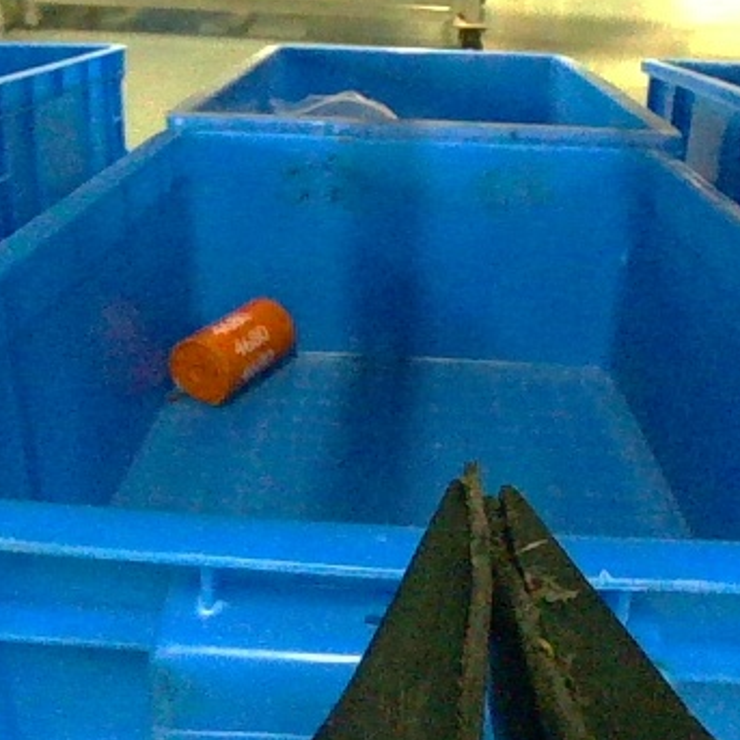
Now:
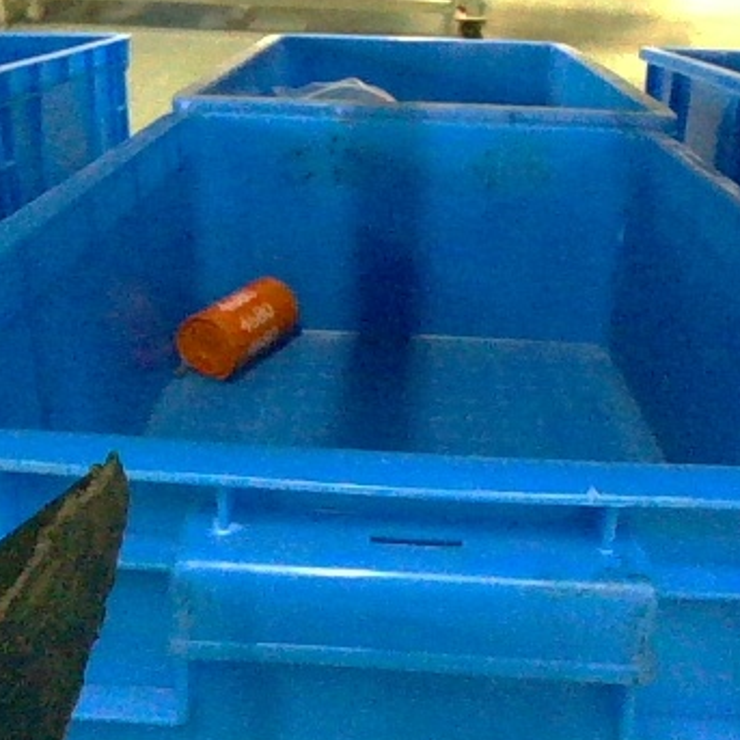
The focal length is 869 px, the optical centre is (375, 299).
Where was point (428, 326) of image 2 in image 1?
[428, 349]
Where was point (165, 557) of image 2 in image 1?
[144, 638]
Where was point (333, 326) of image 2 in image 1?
[330, 348]
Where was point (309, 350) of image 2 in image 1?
[306, 373]
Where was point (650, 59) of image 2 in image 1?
[652, 72]
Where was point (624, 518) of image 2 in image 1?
[638, 600]
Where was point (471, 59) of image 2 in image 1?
[471, 72]
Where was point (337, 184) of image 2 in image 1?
[334, 204]
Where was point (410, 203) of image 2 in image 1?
[409, 224]
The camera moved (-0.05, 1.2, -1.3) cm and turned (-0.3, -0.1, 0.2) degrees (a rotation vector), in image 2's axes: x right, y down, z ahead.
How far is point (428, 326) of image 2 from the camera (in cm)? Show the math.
In image 1: (428, 349)
Lens distortion: small
Corrected for the turn = (428, 349) rotated by (0.3, 0.1, -0.2) degrees = (430, 344)
Disparity in y = 344 - 326 = 18 px
Pixels from centre = 344 - 299 = 45 px
Depth = (focal length × move down - pixels from centre × move ahead) / disparity = (869 × 1.2 - 45 × (-1.3)) / 18 = (1042.8 - (-58.5)) / 18 = 1101.3 / 18 = 61.2 cm
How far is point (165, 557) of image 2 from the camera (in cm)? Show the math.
In image 1: (144, 638)
Lens distortion: small
Corrected for the turn = (144, 638) rotated by (0.3, 0.1, -0.2) degrees = (147, 633)
Disparity in y = 633 - 557 = 76 px
Pixels from centre = 633 - 299 = 334 px
Depth = (focal length × move down - pixels from centre × move ahead) / disparity = (869 × 1.2 - 334 × (-1.3)) / 76 = (1042.8 - (-434.2)) / 76 = 1477 / 76 = 19.4 cm
